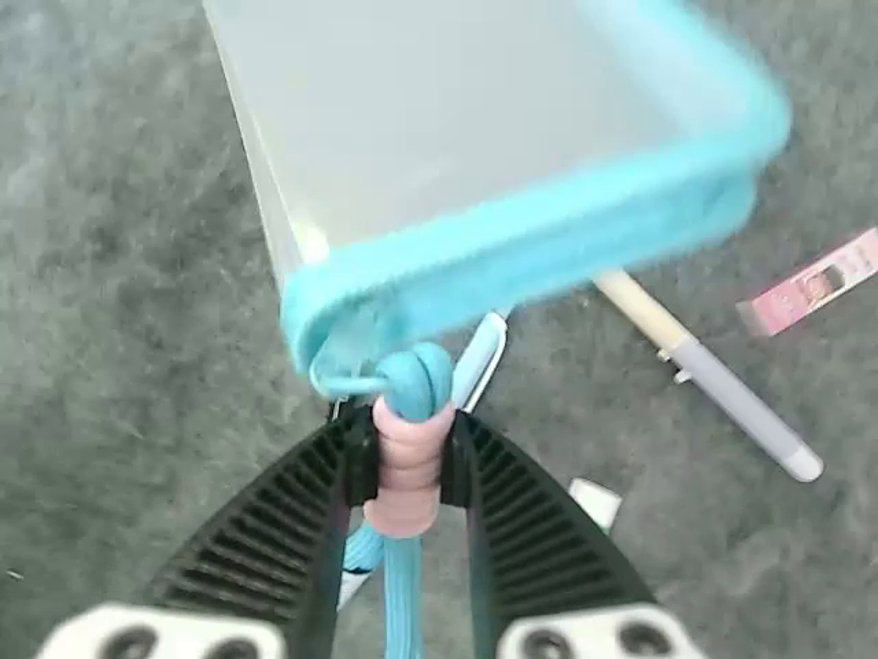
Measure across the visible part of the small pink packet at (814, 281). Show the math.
True size ≈ 1.7 cm
Edge pixels: (806, 266), (827, 303)
Size in the image = √((827 − 806)² + (303 − 266)²) = 43 px
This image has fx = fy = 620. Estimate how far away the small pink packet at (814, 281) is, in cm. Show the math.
Distance = focal length × true size ÷ size in the image = 620 × 1.7 ÷ 43 = 24.5 cm
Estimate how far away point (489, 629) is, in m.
0.079
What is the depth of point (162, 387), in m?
0.247
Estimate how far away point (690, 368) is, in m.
0.252
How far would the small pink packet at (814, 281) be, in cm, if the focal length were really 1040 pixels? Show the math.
Distance = focal length × true size ÷ size in the image = 1040 × 1.7 ÷ 43 = 41.1 cm
